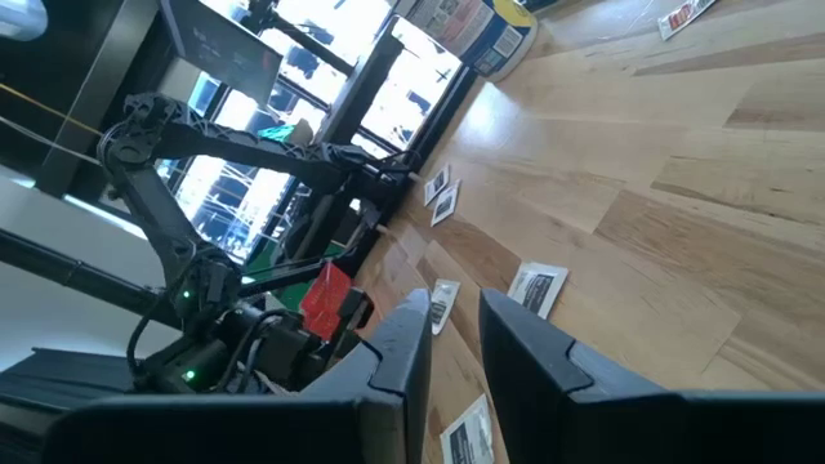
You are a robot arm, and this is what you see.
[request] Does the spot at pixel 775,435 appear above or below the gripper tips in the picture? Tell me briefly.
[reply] The spot at pixel 775,435 appears below the gripper tips in the picture.
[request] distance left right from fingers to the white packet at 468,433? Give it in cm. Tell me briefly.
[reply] 2.6 centimetres right, roughly.
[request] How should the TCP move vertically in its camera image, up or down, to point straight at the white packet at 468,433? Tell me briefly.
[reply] Down.
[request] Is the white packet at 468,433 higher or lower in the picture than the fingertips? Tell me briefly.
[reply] In the picture, the white packet at 468,433 appears lower than the fingertips.
